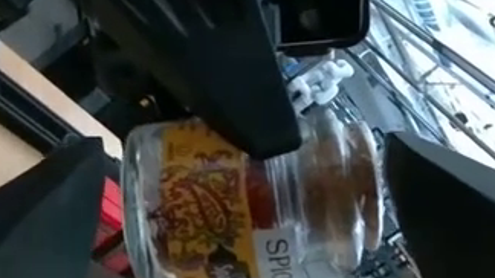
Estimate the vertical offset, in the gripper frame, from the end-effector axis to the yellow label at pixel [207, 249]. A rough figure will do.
2 cm down
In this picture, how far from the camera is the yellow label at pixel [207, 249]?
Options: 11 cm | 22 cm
11 cm
